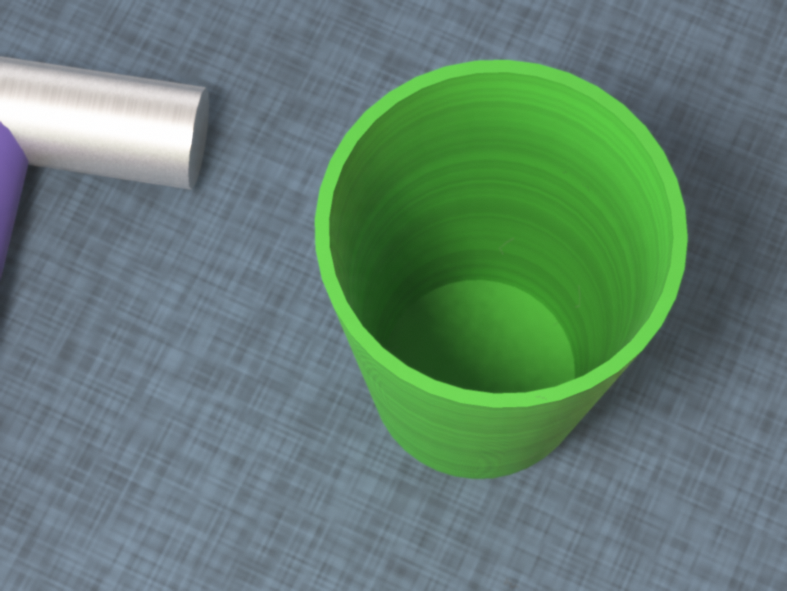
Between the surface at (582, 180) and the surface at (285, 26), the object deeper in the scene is the surface at (285, 26).
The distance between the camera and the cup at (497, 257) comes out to fifty-four centimetres.
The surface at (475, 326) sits fifty-four centimetres from the camera.
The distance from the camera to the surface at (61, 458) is fifty-four centimetres.
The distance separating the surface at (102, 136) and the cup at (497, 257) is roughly eleven centimetres.
